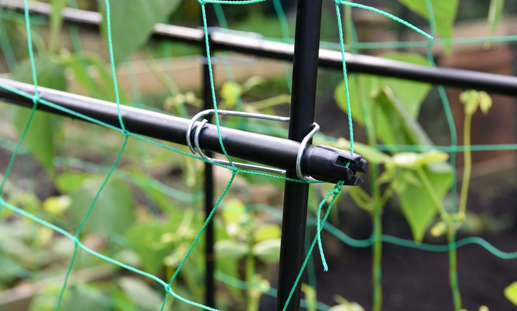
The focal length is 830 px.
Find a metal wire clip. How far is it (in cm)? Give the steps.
Pixel: (222, 161)
Edge pixels: (188, 128), (285, 171)
Span in pixels = sqrt((285 - 188)^2 + (171 - 128)^2) = 106 px
Real span: about 6.6 cm
Distance = focal length * real span / span in pixels = 830 * 6.6 / 106 = 51.7 cm
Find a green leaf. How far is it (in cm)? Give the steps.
Pixel: (41, 120)
Edge pixels: (41, 54), (49, 173)
Span in pixels = sqrt((49 - 41)^2 + (173 - 54)^2) = 119 px
Real span: about 11.7 cm
Distance = focal length * real span / span in pixels = 830 * 11.7 / 119 = 81.6 cm
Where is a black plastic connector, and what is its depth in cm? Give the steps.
Pixel: (334, 164)
Edge pixels: (303, 158), (367, 171)
Span in pixels = sqrt((367 - 303)^2 + (171 - 158)^2) = 65 px
Real span: about 3.7 cm
Distance = focal length * real span / span in pixels = 830 * 3.7 / 65 = 47.2 cm
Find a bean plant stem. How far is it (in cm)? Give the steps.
Pixel: (465, 165)
Edge pixels: (463, 218), (469, 114)
Span in pixels = sqrt((469 - 463)^2 + (218 - 114)^2) = 104 px
Real span: about 9.7 cm
Distance = focal length * real span / span in pixels = 830 * 9.7 / 104 = 77.4 cm
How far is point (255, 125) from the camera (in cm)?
85.9
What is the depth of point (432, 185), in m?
0.751
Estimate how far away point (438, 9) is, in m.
0.708
